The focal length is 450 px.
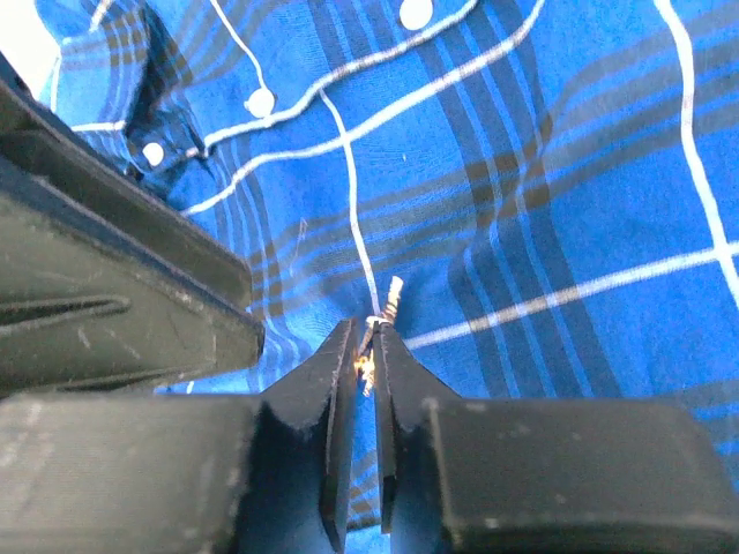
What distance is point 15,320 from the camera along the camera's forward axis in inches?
3.57

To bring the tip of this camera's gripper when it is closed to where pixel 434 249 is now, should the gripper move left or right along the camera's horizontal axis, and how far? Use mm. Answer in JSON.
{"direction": "right", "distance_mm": 26}

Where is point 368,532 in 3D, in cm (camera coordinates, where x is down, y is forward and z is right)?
(10.5, 18.4, -0.1)

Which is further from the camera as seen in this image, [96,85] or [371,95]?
[96,85]

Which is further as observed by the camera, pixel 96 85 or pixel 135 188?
pixel 96 85

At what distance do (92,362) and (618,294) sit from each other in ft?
0.489

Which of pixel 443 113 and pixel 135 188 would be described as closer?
pixel 135 188

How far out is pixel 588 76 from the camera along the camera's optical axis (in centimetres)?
12.8

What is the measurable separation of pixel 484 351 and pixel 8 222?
133mm

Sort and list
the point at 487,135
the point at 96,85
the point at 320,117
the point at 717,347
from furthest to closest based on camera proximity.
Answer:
the point at 96,85
the point at 320,117
the point at 487,135
the point at 717,347

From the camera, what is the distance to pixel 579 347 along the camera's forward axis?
5.64 inches

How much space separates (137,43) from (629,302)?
0.255 m

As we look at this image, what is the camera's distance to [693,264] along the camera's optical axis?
0.445 feet

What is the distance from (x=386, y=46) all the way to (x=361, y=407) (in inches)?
5.61

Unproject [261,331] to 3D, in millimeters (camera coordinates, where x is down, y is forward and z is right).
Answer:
(15, 121, -29)

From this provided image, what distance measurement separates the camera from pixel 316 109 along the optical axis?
19.4 centimetres

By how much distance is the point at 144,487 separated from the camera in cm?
3.0

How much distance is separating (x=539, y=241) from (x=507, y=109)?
0.165ft

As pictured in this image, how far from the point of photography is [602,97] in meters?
0.127

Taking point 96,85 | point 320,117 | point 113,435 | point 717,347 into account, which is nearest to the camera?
point 113,435

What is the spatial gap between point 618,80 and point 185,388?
0.722 ft

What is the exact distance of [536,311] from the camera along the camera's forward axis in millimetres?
152

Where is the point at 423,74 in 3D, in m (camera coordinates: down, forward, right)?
(-0.077, 0.171, 0.020)

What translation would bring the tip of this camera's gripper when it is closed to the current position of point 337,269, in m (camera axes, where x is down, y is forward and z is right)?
(-0.021, 0.032, -0.010)

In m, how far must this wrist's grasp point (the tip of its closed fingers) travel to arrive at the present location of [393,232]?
0.044

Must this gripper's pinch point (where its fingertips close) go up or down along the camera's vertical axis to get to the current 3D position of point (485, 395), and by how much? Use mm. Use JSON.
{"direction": "down", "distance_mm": 21}

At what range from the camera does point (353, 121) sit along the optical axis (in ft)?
0.613
